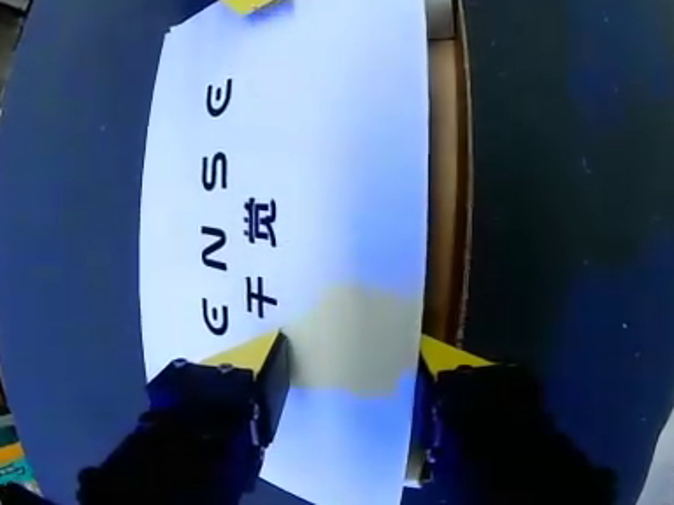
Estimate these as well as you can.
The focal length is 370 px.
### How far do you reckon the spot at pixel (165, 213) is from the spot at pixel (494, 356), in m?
That's roughly 0.155 metres.

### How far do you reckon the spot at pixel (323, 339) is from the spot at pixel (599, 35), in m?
That's roughly 0.175 metres.

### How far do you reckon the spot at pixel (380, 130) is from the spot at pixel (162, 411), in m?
That's roughly 0.087 metres.

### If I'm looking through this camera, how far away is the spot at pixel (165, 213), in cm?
The spot at pixel (165, 213) sits about 15.1 centimetres away.

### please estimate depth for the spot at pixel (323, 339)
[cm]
The depth is 10.9 centimetres.

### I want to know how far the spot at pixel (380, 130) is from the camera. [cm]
9.3 centimetres.

